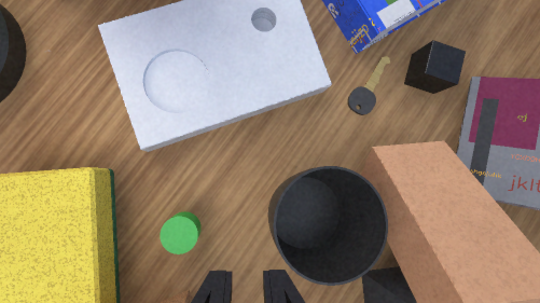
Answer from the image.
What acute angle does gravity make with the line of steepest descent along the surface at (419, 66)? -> 0 deg
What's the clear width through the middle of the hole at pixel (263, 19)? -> 18mm
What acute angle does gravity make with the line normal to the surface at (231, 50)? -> 0 deg
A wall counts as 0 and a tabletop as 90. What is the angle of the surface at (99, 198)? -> 1 deg
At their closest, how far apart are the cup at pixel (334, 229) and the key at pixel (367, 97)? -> 57mm
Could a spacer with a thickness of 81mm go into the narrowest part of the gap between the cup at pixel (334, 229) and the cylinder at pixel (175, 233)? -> no
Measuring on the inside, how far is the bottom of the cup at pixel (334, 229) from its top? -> 54mm
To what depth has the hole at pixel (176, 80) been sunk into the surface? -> 4mm
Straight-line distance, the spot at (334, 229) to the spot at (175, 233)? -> 112mm
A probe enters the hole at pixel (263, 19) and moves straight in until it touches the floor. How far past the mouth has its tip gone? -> 14mm
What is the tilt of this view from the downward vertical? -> 10 deg
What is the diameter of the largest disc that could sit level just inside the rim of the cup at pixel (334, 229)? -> 61mm
